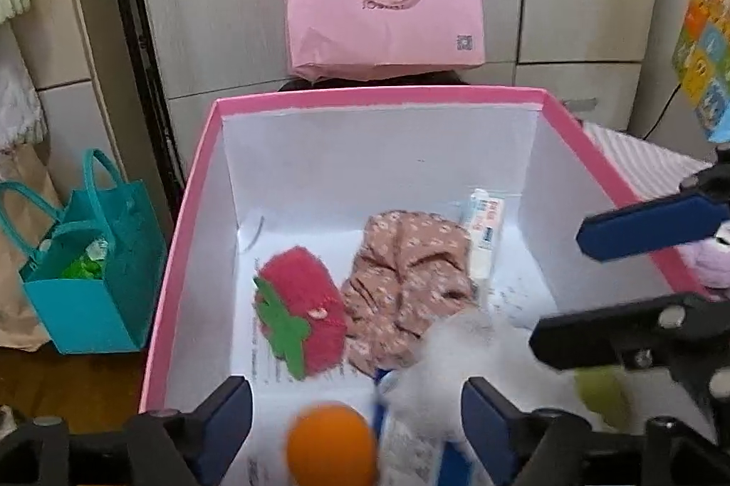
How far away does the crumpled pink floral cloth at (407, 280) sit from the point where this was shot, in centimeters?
27.1 cm, roughly.
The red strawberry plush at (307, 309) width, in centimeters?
I'd put it at 4.8 cm.
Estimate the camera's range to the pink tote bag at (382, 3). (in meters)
The depth is 0.767 m.
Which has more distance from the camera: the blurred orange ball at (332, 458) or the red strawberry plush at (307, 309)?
The red strawberry plush, by depth.
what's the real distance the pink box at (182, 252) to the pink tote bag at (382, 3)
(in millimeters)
Roughly 702 mm.
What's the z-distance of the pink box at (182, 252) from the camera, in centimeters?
Roughly 20.6 cm.
